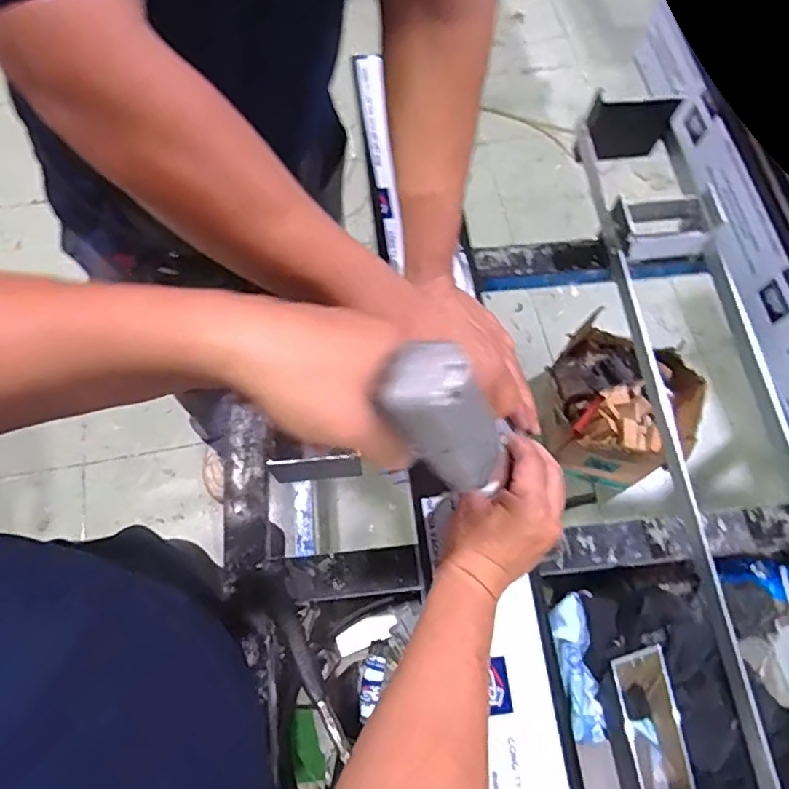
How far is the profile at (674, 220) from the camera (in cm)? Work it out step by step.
Edge pixels: (615, 229), (726, 217)
Physical span: about 12.9 cm
Span in the image = sqrt((726 - 615)^2 + (229 - 217)^2) = 112 px
Focal length: about 580 px
Depth = focal length * physical span / span in the image = 580 * 12.9 / 112 = 66.8 cm
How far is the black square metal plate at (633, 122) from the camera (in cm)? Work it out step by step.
Edge pixels: (585, 125), (670, 125)
Physical span: about 10.5 cm
Span in the image = 670 - 585 = 85 px
Depth = focal length * physical span / span in the image = 580 * 10.5 / 85 = 71.6 cm
